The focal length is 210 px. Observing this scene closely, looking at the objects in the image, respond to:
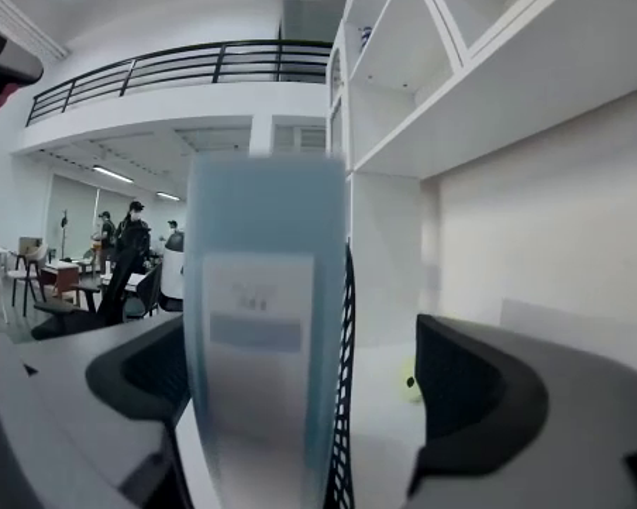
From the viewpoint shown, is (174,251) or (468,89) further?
(174,251)

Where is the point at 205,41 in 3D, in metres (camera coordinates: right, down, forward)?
(-1.625, -3.022, 1.874)

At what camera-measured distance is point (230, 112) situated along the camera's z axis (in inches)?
70.59

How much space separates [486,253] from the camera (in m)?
0.476

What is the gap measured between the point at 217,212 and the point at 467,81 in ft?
1.027

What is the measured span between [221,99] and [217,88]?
0.587ft

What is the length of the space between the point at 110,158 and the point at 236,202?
519.3 centimetres

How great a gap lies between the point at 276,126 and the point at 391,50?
6.642 ft

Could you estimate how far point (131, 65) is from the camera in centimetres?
165.2

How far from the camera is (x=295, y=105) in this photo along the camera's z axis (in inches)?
72.64

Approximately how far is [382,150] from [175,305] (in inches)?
56.47

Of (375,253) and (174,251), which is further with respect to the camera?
(174,251)

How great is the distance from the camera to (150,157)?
9.875ft

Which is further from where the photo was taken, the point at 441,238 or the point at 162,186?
the point at 162,186

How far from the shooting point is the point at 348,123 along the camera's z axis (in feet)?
1.838

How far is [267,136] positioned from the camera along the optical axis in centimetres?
186.0

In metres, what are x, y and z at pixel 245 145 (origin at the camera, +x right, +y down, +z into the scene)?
(-1.163, -1.723, 2.991)

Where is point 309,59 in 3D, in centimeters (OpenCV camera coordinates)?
(-7.5, -244.3, 201.3)

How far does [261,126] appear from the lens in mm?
1842

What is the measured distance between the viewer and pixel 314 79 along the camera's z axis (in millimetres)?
2080

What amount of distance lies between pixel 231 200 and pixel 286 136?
2.861m

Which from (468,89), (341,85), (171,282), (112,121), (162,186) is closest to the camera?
(468,89)

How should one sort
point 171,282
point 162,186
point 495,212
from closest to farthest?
point 495,212 → point 171,282 → point 162,186
